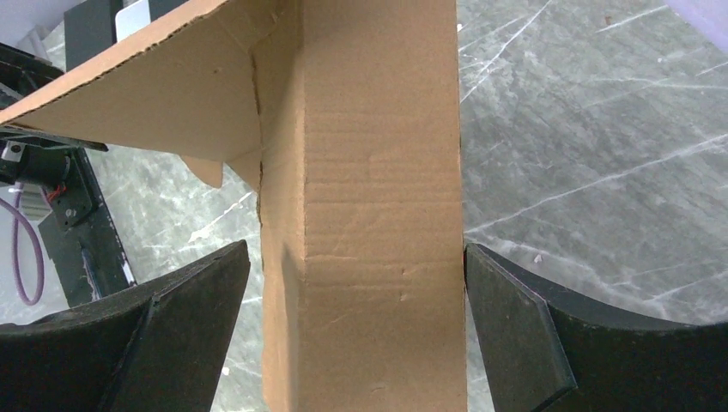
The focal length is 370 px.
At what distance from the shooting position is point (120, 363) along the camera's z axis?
73 mm

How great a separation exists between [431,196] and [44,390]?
0.116 m

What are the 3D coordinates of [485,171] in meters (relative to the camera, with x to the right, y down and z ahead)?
(0.123, -0.036, 0.401)

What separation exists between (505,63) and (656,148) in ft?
0.565

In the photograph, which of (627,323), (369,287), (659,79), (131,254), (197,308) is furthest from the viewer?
(131,254)

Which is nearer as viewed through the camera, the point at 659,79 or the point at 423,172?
the point at 423,172

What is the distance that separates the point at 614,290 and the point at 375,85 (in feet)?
1.098

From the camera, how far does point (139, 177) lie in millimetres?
544

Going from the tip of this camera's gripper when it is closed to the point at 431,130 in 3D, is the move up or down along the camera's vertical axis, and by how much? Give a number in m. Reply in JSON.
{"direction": "up", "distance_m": 0.047}

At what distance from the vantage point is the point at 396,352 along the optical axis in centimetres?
13.4

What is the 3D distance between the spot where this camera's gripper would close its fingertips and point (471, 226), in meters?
0.272

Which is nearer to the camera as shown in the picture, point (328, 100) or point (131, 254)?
point (328, 100)

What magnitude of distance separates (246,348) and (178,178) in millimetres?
253

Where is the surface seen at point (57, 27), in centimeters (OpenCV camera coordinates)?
(-55.3, -31.3, 65.2)

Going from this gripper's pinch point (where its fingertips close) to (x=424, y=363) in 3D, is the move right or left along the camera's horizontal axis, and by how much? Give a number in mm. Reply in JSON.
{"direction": "right", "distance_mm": 25}

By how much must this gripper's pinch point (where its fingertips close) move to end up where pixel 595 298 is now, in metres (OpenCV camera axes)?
(0.220, 0.071, 0.204)

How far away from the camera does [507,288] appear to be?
102 mm

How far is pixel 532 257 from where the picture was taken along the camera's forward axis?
14.72 inches

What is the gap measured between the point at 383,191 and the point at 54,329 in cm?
9.9

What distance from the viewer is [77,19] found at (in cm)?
60.9

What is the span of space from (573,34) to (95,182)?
68.1cm

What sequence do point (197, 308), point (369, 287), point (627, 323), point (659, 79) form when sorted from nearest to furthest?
point (627, 323) → point (197, 308) → point (369, 287) → point (659, 79)

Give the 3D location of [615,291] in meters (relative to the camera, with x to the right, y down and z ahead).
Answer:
(0.231, 0.082, 0.349)

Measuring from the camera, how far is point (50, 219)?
0.579 meters

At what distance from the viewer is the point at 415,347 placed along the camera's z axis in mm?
136

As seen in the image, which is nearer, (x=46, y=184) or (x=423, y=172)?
(x=423, y=172)

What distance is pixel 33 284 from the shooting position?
0.575m
